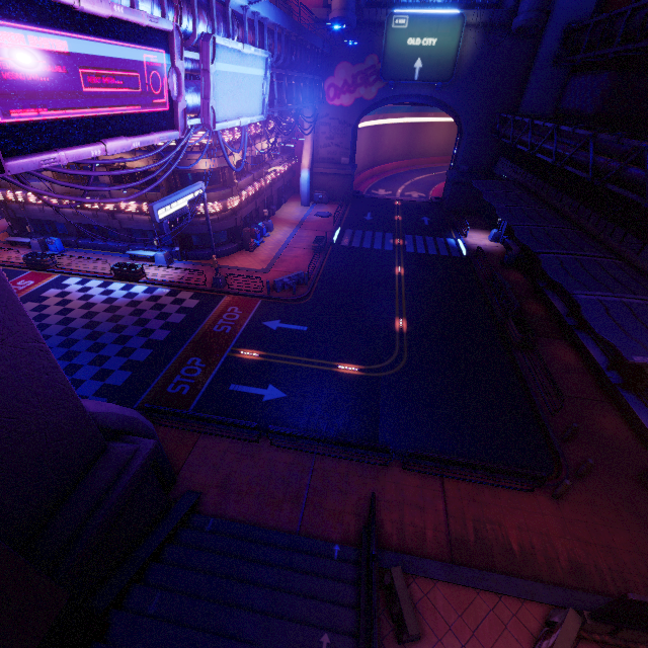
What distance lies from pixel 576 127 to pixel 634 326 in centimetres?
1547

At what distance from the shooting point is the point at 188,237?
26.8 m

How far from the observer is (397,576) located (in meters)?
9.23

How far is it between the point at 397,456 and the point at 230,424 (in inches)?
274

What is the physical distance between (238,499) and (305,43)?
3169 cm

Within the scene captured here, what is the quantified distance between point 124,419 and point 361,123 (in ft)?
174

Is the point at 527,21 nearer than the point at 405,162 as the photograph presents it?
Yes

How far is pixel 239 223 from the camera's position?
92.3ft

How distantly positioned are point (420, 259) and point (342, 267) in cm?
750

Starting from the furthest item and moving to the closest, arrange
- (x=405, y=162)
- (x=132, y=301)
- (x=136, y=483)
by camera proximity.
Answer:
(x=405, y=162) → (x=132, y=301) → (x=136, y=483)

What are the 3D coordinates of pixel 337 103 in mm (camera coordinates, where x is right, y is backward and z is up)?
(1577, -37375, 25403)

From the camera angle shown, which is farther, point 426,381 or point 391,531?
point 426,381

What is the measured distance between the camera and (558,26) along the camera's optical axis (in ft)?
97.8

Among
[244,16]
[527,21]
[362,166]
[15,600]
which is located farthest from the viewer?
[362,166]

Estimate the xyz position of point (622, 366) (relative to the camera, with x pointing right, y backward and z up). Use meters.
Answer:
(15.00, -16.30, -2.11)

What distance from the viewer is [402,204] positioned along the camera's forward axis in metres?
43.9

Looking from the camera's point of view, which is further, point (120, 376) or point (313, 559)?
point (120, 376)

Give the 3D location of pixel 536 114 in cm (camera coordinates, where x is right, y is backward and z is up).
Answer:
(2181, -3331, 2150)

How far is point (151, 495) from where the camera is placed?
9.69 meters

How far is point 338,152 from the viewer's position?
40.2m

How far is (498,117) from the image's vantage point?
33844 mm

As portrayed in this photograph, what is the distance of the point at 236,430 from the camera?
46.0 feet

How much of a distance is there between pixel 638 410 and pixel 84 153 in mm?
22743
